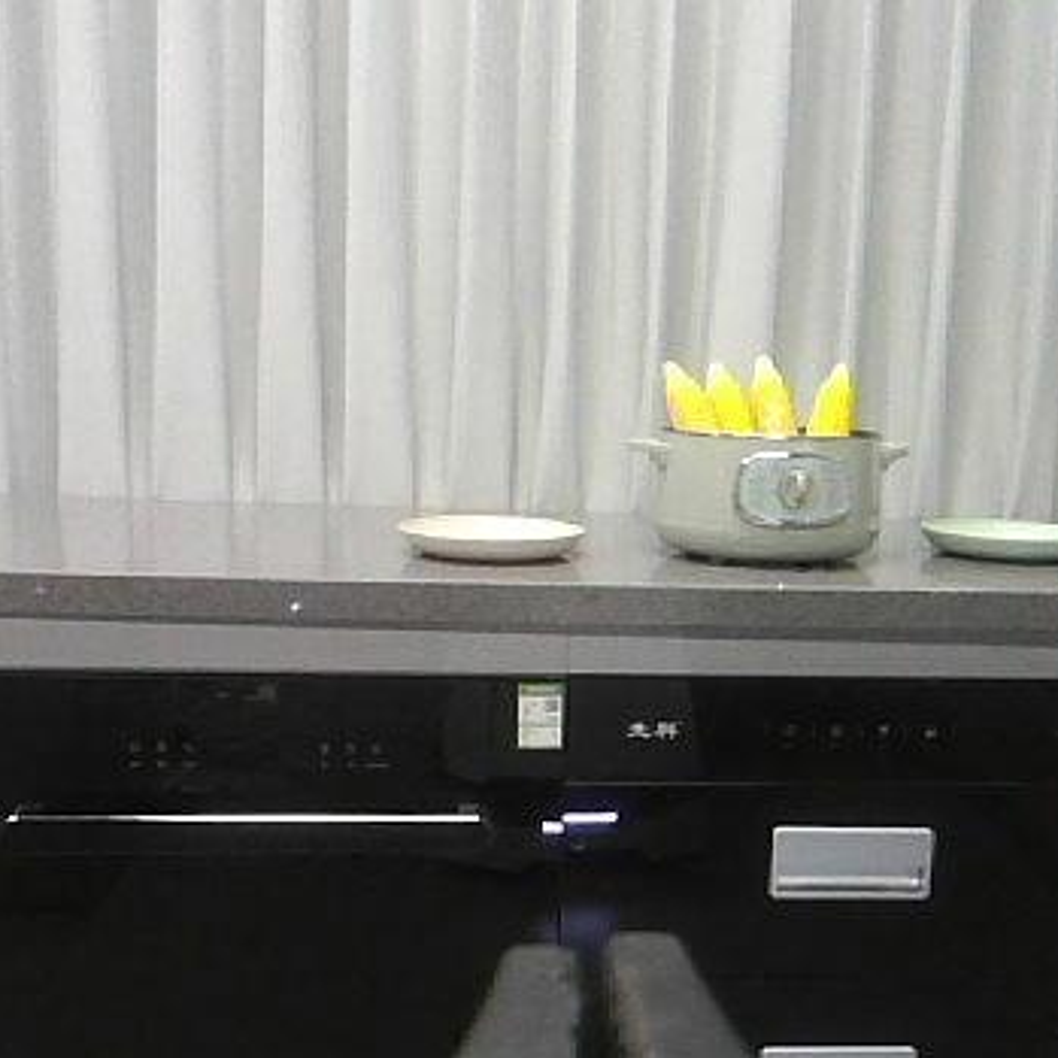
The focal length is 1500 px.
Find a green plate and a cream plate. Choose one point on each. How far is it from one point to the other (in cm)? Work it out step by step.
Green plate: at (1011, 541), depth ≈ 163.3 cm
Cream plate: at (492, 538), depth ≈ 162.1 cm
Offset across the image ≈ 56.3 cm
Depth offset = 163.3 − 162.1 = 1.2 cm
Total distance = √(offset across the image² + depth offset²) = √(56.3² + 1.2²) = 56.3 cm
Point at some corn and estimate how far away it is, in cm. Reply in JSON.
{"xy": [759, 398], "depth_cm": 168.7}
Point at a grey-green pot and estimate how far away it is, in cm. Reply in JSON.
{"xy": [765, 501], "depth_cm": 150.3}
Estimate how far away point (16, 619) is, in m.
1.37
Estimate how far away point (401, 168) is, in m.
1.93
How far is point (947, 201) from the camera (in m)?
1.96
